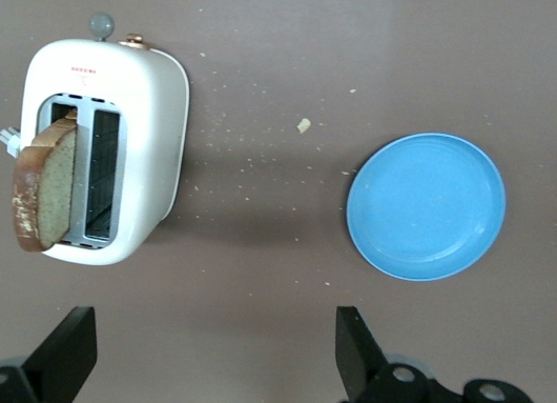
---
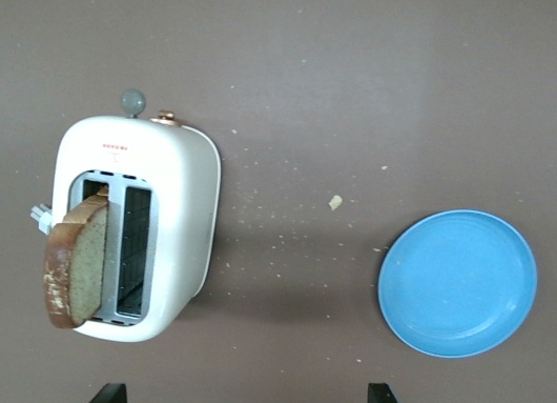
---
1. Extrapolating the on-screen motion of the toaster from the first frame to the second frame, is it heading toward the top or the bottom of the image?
the bottom
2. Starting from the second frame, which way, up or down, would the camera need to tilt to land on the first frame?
down
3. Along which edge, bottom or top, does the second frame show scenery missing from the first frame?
top
